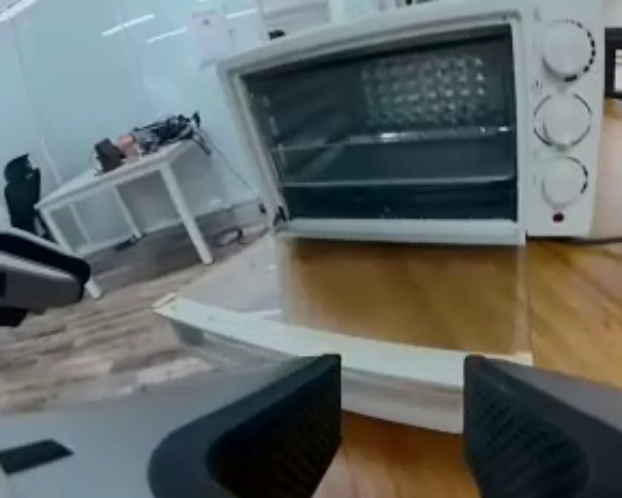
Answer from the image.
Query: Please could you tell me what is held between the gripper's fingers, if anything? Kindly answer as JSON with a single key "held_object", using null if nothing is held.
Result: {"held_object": null}
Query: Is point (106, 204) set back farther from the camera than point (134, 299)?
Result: yes
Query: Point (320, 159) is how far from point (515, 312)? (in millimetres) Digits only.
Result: 294
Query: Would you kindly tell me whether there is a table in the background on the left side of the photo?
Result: Yes, there is a white table in the background on the left.
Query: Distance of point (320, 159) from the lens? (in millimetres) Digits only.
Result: 413
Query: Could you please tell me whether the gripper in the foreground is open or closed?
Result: The gripper is open, with a clear gap between its two fingers.
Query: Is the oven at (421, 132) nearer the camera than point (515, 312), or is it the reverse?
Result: point (515, 312)
